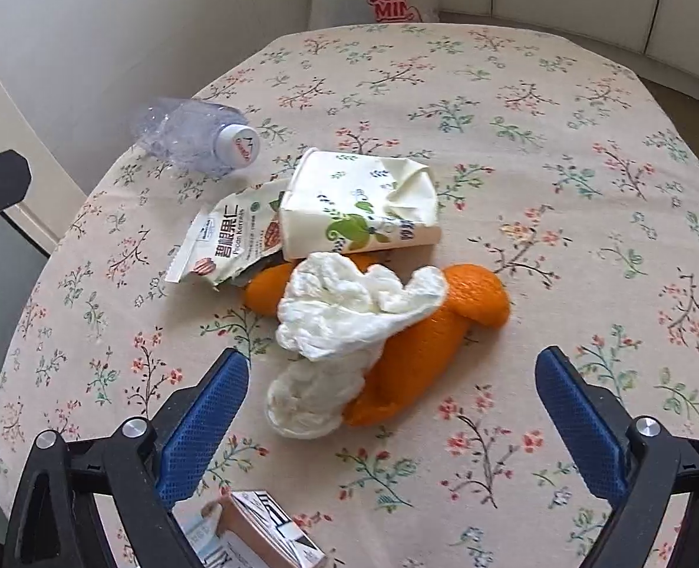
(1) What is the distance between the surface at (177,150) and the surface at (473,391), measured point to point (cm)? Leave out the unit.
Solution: 27.9
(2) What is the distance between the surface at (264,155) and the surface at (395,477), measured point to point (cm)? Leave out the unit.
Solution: 24.7
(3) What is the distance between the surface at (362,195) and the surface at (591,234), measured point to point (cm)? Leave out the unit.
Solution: 14.3
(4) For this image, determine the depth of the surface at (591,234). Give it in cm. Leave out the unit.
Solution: 18.6
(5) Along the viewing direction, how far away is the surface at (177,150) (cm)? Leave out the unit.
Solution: 26.4
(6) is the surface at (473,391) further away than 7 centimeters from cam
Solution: Yes
